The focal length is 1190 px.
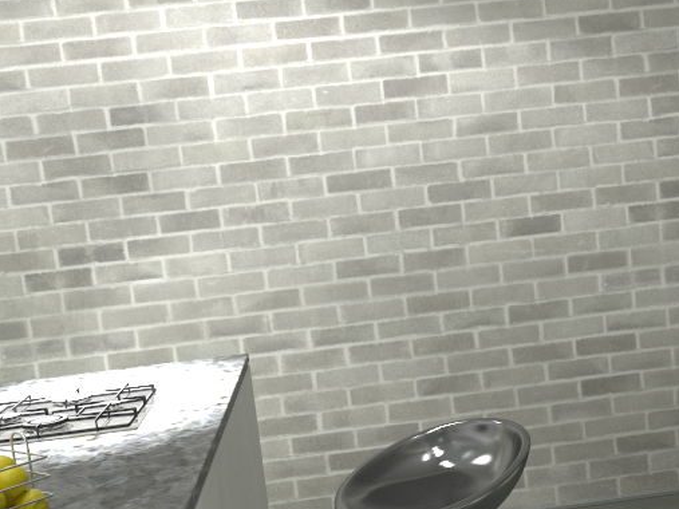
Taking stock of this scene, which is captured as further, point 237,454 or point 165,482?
point 237,454

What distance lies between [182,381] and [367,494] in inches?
38.2

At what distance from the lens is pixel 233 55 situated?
476 cm

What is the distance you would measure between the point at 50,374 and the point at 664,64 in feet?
9.08

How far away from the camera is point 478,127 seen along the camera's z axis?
4.79 m

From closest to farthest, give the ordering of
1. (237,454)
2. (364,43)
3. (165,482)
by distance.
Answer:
(165,482) < (237,454) < (364,43)

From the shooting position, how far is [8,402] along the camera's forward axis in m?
3.27

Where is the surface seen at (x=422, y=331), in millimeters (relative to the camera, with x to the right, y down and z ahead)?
(340, 316, 4857)

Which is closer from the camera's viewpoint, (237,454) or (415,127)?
(237,454)

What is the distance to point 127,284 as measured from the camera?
4829 millimetres

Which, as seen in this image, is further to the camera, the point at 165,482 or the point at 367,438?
the point at 367,438

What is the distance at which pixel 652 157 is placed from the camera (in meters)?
4.81

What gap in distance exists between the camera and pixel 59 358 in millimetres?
4847

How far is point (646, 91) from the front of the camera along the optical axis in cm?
478

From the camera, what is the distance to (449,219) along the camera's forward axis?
482cm

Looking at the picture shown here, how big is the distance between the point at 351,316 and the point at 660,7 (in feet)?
5.83

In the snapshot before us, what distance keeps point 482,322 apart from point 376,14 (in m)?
1.31

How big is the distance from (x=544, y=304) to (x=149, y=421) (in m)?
2.31

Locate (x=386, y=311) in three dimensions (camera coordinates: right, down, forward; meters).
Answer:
(0.19, 0.23, 4.85)

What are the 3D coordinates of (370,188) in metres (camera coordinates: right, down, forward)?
(0.13, -0.27, 4.81)

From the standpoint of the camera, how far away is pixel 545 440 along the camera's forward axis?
4895 millimetres

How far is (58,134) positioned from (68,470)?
2463 millimetres

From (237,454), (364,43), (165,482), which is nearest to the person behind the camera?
(165,482)
